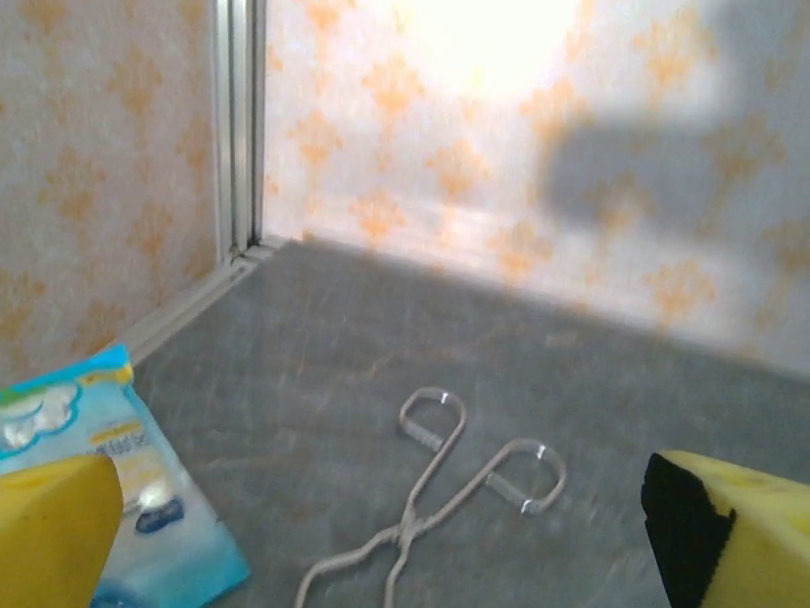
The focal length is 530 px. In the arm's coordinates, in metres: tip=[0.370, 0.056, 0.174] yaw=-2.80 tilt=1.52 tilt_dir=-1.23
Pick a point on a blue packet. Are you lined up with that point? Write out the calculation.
Blue packet: pixel (176, 550)
Where the gripper would land if lowered straight down: below the image
Error right in the image ≈ -0.072 m
Error up in the image ≈ 0.084 m
Image right, in the arm's axes = (cos(yaw), sin(yaw)) = (cos(-2.80), sin(-2.80)) = (-0.942, -0.335)
Image up, in the arm's axes = (-sin(yaw), cos(yaw)) = (0.335, -0.942)
Move = error right × image right + error up × image up = -0.072 × (-0.942, -0.335) + 0.084 × (0.335, -0.942) = (0.096, -0.055) m
Target = tip + move = (0.370, 0.056) + (0.096, -0.055) = (0.466, 0.001) m
Length of the move = √(0.096² + (-0.055)²) = 0.111 m
Lined up (within 0.02 m)? 0.111 ≥ 0.02, so no
